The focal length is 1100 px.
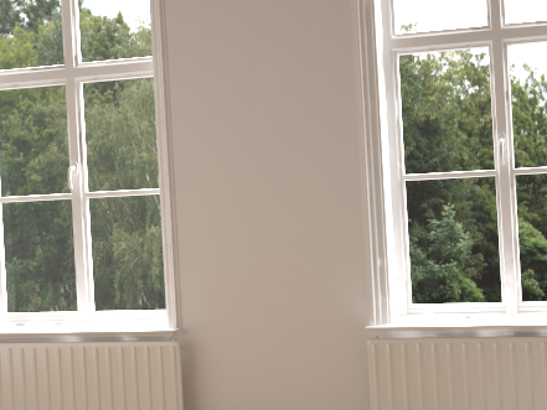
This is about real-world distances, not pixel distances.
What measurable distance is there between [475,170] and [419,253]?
1.53ft

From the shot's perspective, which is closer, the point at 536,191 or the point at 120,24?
the point at 536,191

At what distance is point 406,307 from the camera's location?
5.10 meters

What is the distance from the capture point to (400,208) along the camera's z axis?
5087mm

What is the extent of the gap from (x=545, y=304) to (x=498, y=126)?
826mm

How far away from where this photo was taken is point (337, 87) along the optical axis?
499 centimetres

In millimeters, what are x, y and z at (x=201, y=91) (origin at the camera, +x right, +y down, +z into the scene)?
(-338, -540, 5215)

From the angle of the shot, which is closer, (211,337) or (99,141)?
(211,337)

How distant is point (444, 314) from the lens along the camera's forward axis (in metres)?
5.03

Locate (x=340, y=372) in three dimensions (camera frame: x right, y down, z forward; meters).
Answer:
(0.31, 0.76, 5.03)

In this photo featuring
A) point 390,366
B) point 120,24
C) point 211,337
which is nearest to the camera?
point 390,366

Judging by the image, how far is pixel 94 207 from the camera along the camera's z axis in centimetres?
566

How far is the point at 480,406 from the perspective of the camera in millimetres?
4735

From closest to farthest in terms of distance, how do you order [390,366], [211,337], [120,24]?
1. [390,366]
2. [211,337]
3. [120,24]

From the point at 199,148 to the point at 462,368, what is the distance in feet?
5.24

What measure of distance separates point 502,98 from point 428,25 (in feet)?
1.62

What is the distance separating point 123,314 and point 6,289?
69 cm

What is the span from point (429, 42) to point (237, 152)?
3.38 ft

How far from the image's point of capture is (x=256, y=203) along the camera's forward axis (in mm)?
5140

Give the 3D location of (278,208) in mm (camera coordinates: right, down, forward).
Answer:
(25, 17, 5102)

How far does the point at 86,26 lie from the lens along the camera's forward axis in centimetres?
564

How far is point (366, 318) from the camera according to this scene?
498 cm

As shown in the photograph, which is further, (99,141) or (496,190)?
(99,141)
